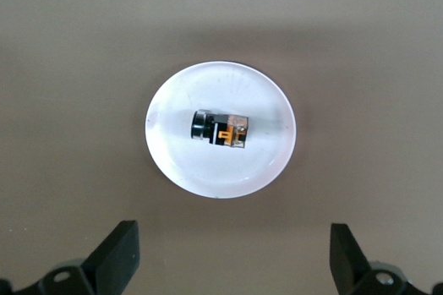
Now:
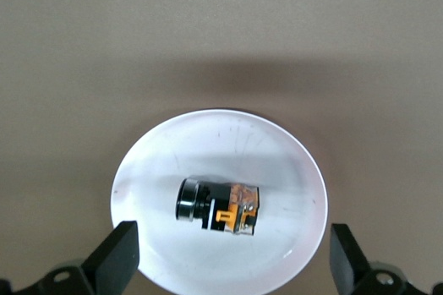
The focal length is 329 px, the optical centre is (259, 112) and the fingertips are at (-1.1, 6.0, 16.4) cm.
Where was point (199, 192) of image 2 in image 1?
[206, 119]
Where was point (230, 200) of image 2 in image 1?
[228, 124]
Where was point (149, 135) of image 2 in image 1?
[170, 81]
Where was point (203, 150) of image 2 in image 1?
[208, 91]
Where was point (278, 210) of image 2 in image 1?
[262, 134]
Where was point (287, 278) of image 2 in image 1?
[268, 181]
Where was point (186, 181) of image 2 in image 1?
[197, 112]
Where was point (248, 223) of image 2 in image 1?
[240, 139]
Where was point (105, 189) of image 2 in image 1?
[140, 120]
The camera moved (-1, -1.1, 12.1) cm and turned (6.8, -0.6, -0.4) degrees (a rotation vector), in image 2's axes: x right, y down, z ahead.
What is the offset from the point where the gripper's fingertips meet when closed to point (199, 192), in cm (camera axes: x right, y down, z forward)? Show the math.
Match in image 1: (206, 119)
Lens distortion: small
Without the rotation = (206, 119) rotated by (-6.8, 0.6, 0.4) degrees = (209, 158)
Disparity in y = 158 - 192 = -34 px
Pixels from centre = 158 - 112 = 46 px
Depth = (focal length × move down - pixels from centre × move ahead) / disparity = (329 × (-1.1) - 46 × 12.1) / (-34) = (-361.9 - 556.6) / (-34) = -918.5 / (-34) = 27.0 cm
Right of the camera = (x - centre x) × depth / focal length = (199 - 259) × 27.0 / 329 = -4.9 cm
Down from the camera = (y - centre y) × depth / focal length = (192 - 112) × 27.0 / 329 = 6.6 cm
Offset = (right, down, depth) - fingertips = (-4.9, 6.6, 27.0) - (-1.1, 6.0, 16.4) = (-3.8, 0.6, 10.6) cm
Between the fingers? no
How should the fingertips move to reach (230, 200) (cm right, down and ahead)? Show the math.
Match in image 1: (228, 124)
Lens distortion: small
Without the rotation = (228, 124) rotated by (-6.8, 0.6, 0.4) degrees = (231, 163)
Disparity in y = 163 - 200 = -37 px
Pixels from centre = 163 - 112 = 51 px
Depth = (focal length × move down - pixels from centre × move ahead) / disparity = (329 × (-1.1) - 51 × 12.1) / (-37) = (-361.9 - 617.1) / (-37) = -979 / (-37) = 26.5 cm
Right of the camera = (x - centre x) × depth / focal length = (230 - 259) × 26.5 / 329 = -2.3 cm
Down from the camera = (y - centre y) × depth / focal length = (200 - 112) × 26.5 / 329 = 7.1 cm
Offset = (right, down, depth) - fingertips = (-2.3, 7.1, 26.5) - (-1.1, 6.0, 16.4) = (-1.2, 1.1, 10.1) cm
Between the fingers? no
